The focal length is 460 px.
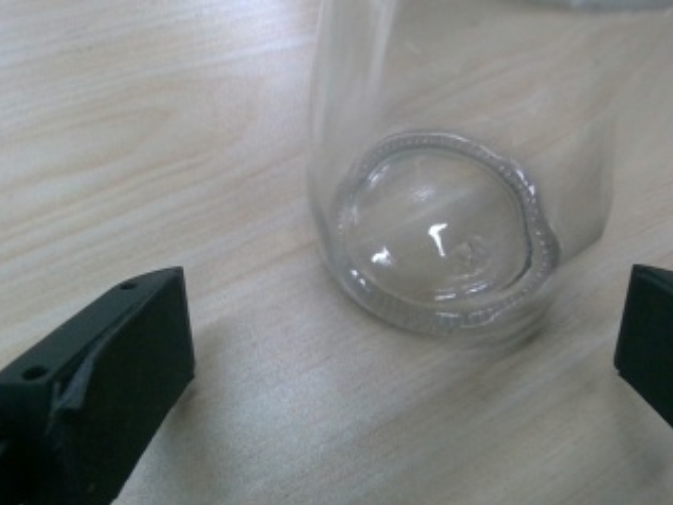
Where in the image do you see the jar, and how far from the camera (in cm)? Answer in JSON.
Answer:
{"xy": [450, 201], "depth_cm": 12.4}

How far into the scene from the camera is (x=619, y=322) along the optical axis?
107mm

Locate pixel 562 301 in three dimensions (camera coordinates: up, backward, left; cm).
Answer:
(-1.2, -11.0, -5.6)

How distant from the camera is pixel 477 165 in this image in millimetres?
130

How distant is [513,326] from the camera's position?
4.19 inches

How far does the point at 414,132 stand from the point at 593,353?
77 mm

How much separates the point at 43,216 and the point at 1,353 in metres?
0.036

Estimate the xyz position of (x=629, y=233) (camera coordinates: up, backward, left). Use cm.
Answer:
(0.5, -11.9, -7.9)

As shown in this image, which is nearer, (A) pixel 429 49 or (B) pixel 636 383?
(B) pixel 636 383

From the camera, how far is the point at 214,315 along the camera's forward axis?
108 mm

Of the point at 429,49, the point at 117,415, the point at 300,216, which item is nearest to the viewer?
the point at 117,415

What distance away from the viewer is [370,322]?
0.351ft

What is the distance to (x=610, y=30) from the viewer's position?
0.531 feet

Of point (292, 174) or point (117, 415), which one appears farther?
point (292, 174)

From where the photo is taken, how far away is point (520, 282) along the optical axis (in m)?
0.112

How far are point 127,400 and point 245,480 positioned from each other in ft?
0.115

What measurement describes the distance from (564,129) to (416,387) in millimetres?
93

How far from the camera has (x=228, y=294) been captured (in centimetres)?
11.0
